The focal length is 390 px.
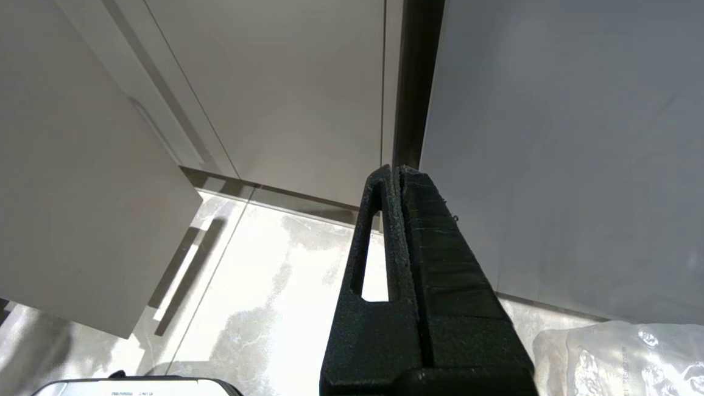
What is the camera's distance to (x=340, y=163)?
2.390 feet

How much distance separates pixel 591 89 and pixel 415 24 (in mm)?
213

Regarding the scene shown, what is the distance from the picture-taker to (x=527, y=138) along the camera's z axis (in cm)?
39.8

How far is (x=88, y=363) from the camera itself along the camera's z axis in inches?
31.94

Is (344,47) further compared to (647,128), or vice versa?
(344,47)

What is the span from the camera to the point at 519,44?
312 mm

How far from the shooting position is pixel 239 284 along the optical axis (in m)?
0.863

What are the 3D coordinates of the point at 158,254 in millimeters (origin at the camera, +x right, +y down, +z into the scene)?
(-383, 113, 788)

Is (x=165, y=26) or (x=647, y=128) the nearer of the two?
(x=647, y=128)

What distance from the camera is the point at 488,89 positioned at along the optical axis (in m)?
0.361

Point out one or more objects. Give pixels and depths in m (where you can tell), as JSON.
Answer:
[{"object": "tiled floor", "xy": [261, 291], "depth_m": 0.850}, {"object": "clear plastic bag", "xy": [645, 364]}]

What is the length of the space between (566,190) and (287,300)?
59.2 cm

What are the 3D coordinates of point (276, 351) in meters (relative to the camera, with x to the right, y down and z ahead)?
(-0.150, 0.306, 0.784)

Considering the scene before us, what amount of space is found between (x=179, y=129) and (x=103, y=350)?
48.1cm

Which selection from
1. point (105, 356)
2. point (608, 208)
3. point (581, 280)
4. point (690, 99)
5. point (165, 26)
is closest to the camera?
point (690, 99)

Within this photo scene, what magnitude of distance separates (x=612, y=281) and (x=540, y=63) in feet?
1.462

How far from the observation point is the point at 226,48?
54.1 centimetres

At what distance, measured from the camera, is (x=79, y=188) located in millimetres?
581
